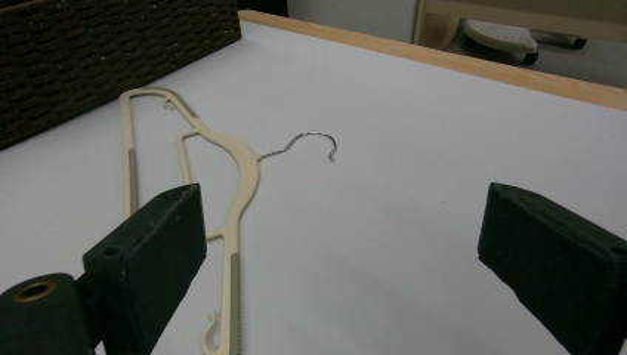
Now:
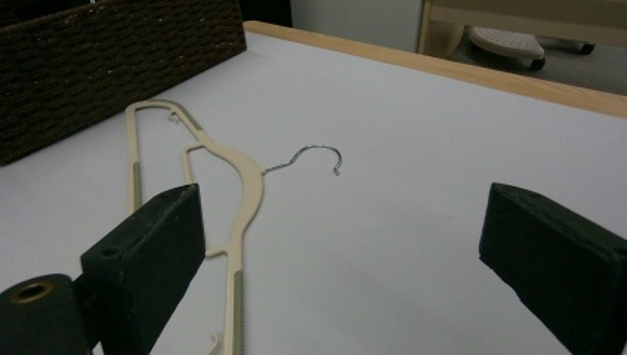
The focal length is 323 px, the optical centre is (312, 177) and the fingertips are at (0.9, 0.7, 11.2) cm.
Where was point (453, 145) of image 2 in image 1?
[448, 136]
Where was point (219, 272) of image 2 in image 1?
[216, 255]
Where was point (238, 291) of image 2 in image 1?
[235, 274]
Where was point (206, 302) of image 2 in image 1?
[203, 284]
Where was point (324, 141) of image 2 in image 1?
[319, 128]
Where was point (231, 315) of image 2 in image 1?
[228, 296]
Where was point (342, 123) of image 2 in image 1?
[337, 111]
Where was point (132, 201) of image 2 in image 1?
[128, 188]
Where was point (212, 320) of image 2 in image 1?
[209, 300]
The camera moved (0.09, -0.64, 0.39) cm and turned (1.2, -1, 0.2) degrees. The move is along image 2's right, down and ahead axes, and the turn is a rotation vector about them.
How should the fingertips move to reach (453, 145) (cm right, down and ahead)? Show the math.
Match in image 1: (448, 136)
Lens distortion: small
Without the rotation = (448, 136) rotated by (-1.2, 1, -0.2) degrees = (454, 142)
Disparity in y = 142 − 145 = -3 px, too small to triangulate
Depth by eye ≈ 32.3 cm
Right of the camera = (x − centre x) × depth / focal length = (453 − 312) × 32.3 / 323 = 14.1 cm
Down from the camera = (y − centre y) × depth / focal length = (145 − 177) × 32.3 / 323 = -3.2 cm
Offset = (right, down, depth) − fingertips = (14.1, -3.2, 32.3) − (0.9, 0.7, 11.2) = (13.2, -3.9, 21.1) cm
Between the fingers? no
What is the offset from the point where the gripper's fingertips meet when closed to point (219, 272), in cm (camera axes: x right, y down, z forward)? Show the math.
Match in image 1: (216, 255)
Lens distortion: small
Without the rotation = (216, 255) rotated by (-1.2, 1, -0.2) degrees = (222, 262)
Disparity in y = 262 − 272 = -10 px
Pixels from centre = 262 − 177 = 85 px
Depth = (focal length × move down − pixels from centre × move ahead) / disparity = (323 × (-0.64) − 85 × 0.39) / (-10) = (-206.72 − 33.15) / (-10) = -239.87 / (-10) = 24.0 cm
Right of the camera ≈ -7.0 cm
Down from the camera ≈ 7.2 cm
Offset = (right, down, depth) − fingertips = (-7.0, 7.2, 24.0) − (0.9, 0.7, 11.2) = (-7.9, 6.5, 12.8) cm
Between the fingers? no
